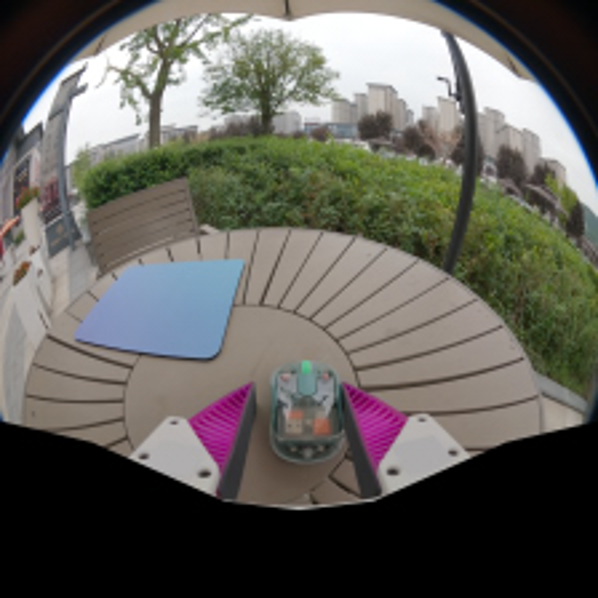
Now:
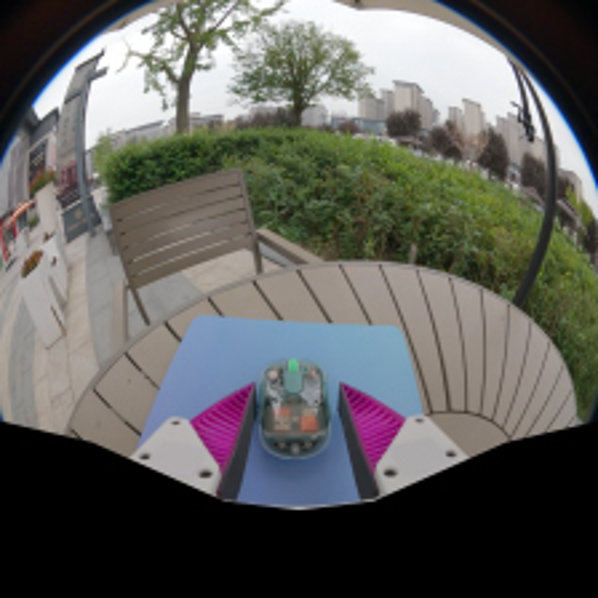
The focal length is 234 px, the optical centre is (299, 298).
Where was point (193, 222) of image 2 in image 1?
[148, 223]
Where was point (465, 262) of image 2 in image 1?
[410, 244]
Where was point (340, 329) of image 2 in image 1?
[203, 263]
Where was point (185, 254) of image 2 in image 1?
[142, 249]
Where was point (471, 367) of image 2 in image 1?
[302, 282]
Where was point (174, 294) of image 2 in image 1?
hidden
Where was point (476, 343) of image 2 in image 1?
[319, 269]
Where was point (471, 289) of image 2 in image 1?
[342, 238]
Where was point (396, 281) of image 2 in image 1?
[265, 237]
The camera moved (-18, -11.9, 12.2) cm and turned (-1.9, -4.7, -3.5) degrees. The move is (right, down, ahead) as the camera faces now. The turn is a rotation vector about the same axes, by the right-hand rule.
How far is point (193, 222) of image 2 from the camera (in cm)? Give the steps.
In image 1: (148, 223)
Lens distortion: too large to triangulate
Depth ~ 67.6 cm
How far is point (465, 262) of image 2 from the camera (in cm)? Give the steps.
In image 1: (410, 244)
Lens distortion: too large to triangulate
Depth ~ 114.2 cm
